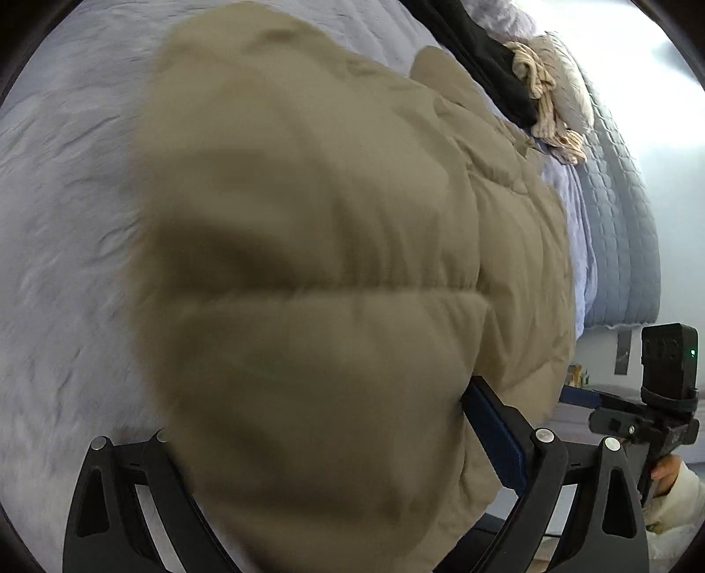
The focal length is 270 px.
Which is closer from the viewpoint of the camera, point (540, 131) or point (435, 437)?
point (435, 437)

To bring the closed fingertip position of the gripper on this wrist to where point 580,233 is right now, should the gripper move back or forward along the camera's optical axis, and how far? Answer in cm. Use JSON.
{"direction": "forward", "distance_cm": 57.9}

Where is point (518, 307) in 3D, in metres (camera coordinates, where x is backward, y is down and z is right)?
(-0.109, 0.002, 0.075)

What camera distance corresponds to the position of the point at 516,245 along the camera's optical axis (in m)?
0.108

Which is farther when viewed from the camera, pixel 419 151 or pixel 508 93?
pixel 508 93

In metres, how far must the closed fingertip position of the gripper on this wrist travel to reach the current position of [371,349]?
0.070

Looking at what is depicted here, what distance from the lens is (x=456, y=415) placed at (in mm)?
95

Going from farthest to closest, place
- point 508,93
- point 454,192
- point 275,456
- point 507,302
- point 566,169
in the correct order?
point 566,169
point 508,93
point 507,302
point 454,192
point 275,456

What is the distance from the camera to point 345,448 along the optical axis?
0.215ft

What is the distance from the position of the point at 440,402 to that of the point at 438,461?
0.094ft

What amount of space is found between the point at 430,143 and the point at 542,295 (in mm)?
110

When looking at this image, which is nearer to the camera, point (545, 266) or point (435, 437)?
point (435, 437)

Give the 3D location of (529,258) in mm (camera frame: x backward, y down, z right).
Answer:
(-116, -22, 88)

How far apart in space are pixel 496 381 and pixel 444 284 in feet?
0.211

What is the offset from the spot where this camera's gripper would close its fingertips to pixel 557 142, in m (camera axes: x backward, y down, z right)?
(-0.453, -0.559, 0.656)

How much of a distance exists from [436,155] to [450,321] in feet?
0.186

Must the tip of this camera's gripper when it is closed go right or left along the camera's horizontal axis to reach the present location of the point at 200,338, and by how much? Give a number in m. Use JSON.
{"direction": "left", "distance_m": 0.036}

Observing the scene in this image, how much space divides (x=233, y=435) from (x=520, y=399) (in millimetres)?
158

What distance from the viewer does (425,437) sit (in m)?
0.082

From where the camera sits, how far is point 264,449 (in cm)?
5.9

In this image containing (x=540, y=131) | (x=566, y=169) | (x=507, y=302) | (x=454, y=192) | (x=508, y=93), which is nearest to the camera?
(x=454, y=192)

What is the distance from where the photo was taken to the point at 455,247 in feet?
0.268

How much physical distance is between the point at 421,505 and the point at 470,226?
0.356 ft

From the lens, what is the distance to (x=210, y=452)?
0.187 feet

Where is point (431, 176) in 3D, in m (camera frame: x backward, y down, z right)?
(-0.076, -0.040, 0.023)

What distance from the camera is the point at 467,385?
0.095 m

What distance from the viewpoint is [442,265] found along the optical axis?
0.079 m
